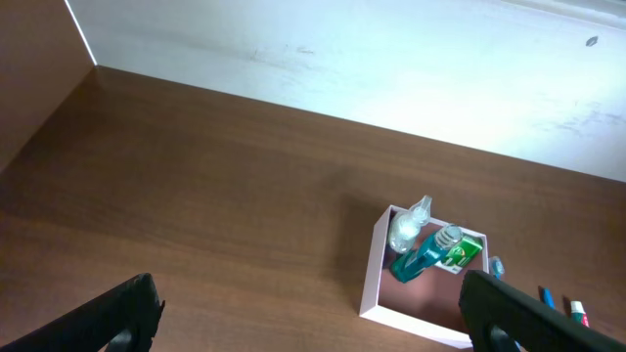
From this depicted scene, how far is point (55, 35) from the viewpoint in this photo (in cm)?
65.3

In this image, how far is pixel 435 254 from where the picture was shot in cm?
50.6

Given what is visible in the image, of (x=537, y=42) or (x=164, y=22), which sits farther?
(x=164, y=22)

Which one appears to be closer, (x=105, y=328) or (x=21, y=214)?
(x=105, y=328)

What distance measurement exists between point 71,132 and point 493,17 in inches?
34.50

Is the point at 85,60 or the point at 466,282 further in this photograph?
the point at 85,60

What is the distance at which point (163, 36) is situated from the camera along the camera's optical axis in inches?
27.72

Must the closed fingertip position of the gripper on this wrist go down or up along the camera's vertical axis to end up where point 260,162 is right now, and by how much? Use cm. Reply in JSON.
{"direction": "up", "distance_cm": 6.5}

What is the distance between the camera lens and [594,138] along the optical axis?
77.5 centimetres

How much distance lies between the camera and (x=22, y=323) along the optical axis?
477 millimetres

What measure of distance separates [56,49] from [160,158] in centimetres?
31.8

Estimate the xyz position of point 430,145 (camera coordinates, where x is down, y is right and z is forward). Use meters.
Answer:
(-0.084, 0.307, 0.837)

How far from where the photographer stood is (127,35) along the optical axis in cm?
71.4

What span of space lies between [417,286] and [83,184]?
0.680 m

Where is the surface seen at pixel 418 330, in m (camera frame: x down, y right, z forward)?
(0.259, 0.175, 0.533)

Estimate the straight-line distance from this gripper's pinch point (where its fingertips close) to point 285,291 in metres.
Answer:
0.508

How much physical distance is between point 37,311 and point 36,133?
377 mm

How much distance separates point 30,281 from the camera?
1.673 ft

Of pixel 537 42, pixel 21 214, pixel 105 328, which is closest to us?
pixel 105 328

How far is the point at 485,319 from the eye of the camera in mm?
84

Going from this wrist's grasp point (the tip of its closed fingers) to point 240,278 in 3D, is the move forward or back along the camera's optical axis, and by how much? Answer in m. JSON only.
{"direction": "forward", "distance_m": 0.474}

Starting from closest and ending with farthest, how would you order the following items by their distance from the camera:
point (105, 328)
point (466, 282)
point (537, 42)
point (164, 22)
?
point (105, 328) → point (466, 282) → point (537, 42) → point (164, 22)

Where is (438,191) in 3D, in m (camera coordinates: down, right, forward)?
(0.034, 0.296, 0.756)

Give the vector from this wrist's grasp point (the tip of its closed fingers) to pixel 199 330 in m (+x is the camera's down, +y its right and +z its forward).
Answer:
(0.215, -0.187, 0.417)

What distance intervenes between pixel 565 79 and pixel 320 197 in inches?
22.51

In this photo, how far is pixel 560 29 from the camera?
0.577 m

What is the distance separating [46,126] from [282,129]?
505 mm
